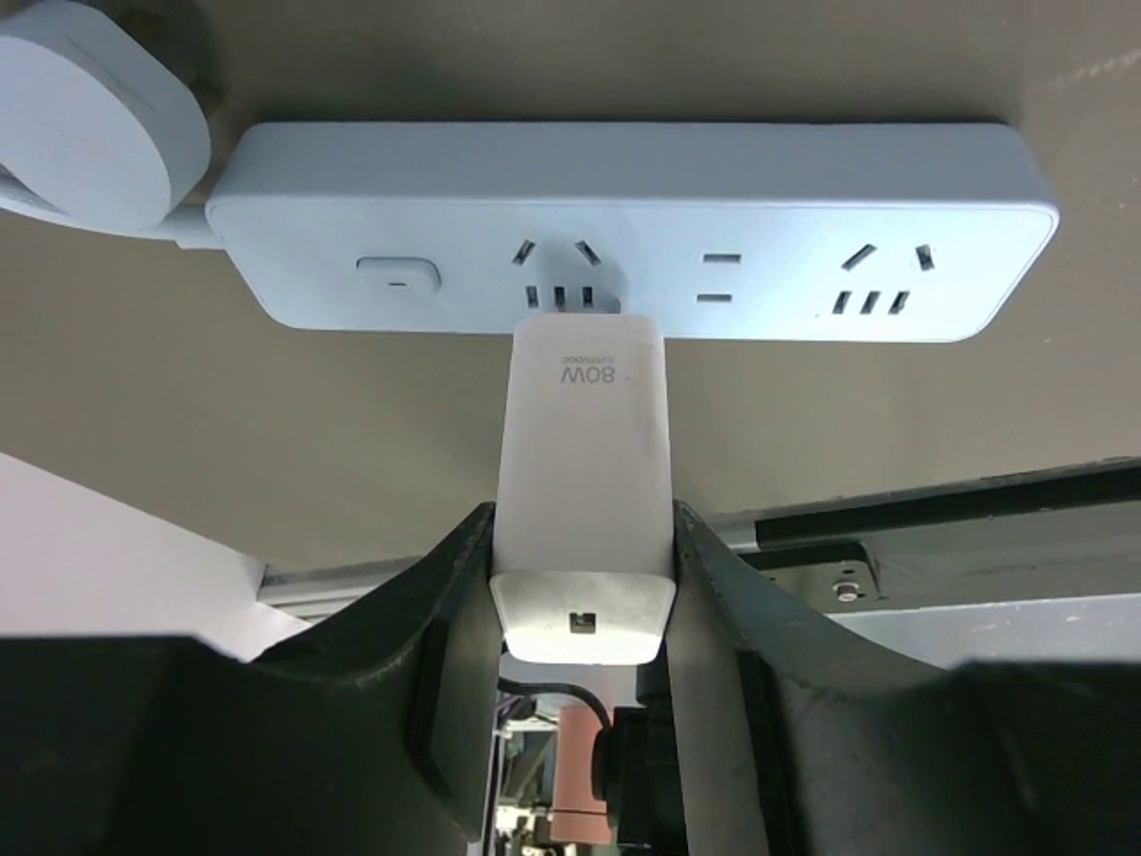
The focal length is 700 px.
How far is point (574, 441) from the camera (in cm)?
12.5
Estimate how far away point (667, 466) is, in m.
0.13
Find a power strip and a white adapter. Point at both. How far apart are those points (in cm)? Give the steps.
Power strip: at (822, 232), depth ~ 13.8 cm
White adapter: at (583, 512), depth ~ 11.9 cm
Gap across the image ~ 7.2 cm
Depth gap = 13.8 - 11.9 = 1.9 cm
Distance = sqrt(gap across the image**2 + depth gap**2) = sqrt(7.2**2 + 1.9**2) = 7.4 cm
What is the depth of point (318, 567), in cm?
43.5
